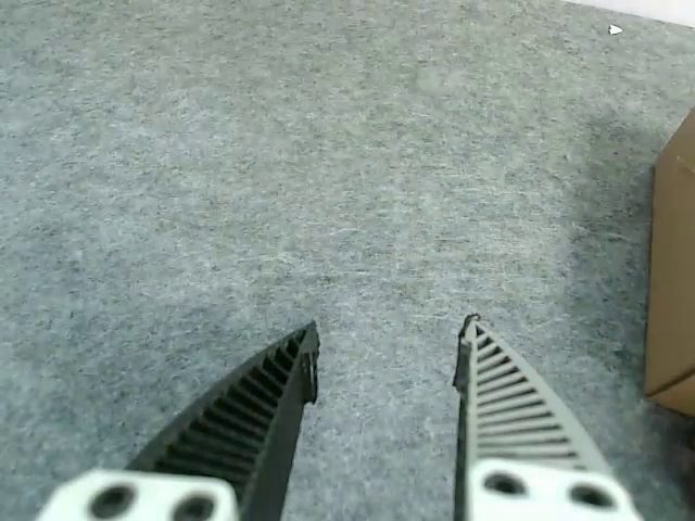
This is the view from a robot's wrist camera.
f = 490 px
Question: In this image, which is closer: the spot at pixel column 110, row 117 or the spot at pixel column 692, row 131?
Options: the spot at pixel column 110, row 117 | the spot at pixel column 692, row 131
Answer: the spot at pixel column 692, row 131

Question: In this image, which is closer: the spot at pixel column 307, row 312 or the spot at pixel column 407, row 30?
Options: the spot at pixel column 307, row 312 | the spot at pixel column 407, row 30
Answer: the spot at pixel column 307, row 312

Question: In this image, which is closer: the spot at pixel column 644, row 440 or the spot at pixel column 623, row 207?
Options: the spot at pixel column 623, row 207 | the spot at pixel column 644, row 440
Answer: the spot at pixel column 644, row 440

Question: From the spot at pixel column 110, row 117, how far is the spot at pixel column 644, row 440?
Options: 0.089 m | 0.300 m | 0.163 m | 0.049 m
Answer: 0.300 m

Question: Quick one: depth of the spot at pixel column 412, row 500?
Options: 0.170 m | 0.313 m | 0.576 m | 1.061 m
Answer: 0.170 m

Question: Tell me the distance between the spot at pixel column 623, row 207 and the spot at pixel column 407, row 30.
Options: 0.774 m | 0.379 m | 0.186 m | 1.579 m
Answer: 0.186 m

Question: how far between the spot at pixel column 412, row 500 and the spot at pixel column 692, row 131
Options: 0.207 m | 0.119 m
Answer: 0.207 m

